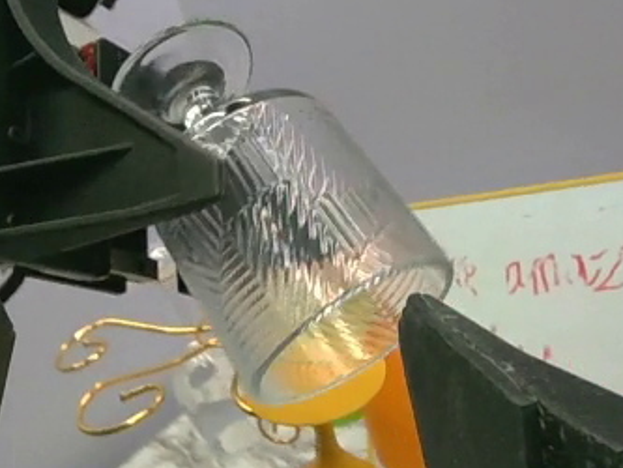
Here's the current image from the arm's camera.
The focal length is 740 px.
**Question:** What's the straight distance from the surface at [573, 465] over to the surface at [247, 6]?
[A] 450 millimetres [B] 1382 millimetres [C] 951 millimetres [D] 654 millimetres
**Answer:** [C] 951 millimetres

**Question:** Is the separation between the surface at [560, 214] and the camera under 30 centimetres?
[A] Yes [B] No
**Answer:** [B] No

